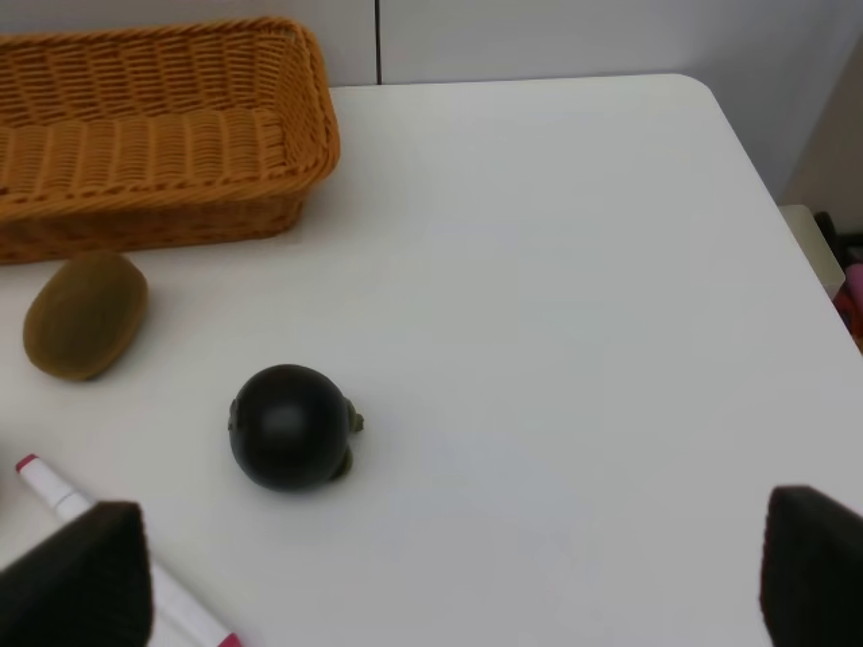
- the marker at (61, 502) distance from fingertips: 34.5cm
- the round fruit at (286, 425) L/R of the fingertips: left
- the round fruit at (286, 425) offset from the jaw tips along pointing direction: 24.1cm
